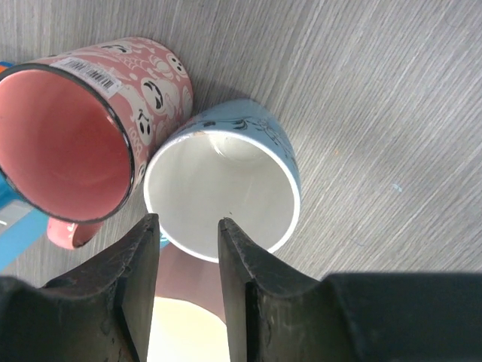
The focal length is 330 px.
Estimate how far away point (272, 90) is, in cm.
23.6
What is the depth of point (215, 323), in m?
0.211
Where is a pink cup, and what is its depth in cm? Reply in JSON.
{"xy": [86, 107], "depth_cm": 21.7}
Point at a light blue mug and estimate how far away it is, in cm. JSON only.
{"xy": [221, 173], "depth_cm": 25.0}
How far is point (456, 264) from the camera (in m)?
0.261
